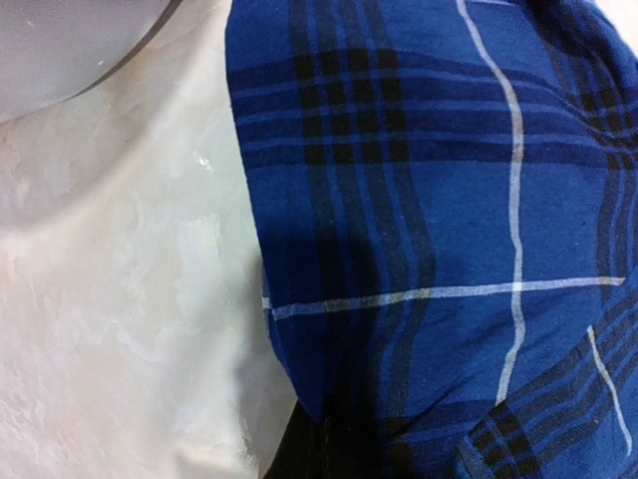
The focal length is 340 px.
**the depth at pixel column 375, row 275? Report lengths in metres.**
0.099

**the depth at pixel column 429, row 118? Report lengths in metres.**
0.101

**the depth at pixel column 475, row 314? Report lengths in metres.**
0.095

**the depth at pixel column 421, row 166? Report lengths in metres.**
0.100

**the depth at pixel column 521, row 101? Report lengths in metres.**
0.100

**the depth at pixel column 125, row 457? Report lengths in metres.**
0.105

